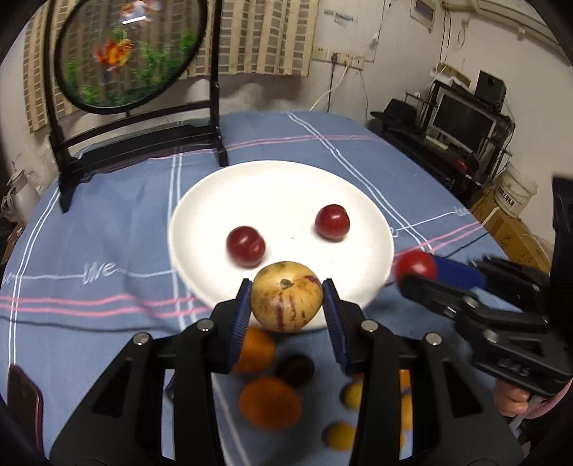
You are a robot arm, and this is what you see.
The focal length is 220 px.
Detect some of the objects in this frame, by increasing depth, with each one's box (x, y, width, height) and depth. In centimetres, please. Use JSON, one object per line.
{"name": "small yellow fruit", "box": [251, 261, 72, 71], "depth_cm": 10.3}
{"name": "orange fruit", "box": [239, 376, 63, 55], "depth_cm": 10.7}
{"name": "small yellow fruit", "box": [342, 380, 21, 30], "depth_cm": 12.9}
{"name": "orange fruit", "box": [233, 327, 42, 47], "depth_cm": 13.8}
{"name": "dark purple fruit", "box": [275, 354, 40, 34], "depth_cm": 14.2}
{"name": "white plate", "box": [168, 161, 226, 147], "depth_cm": 30.2}

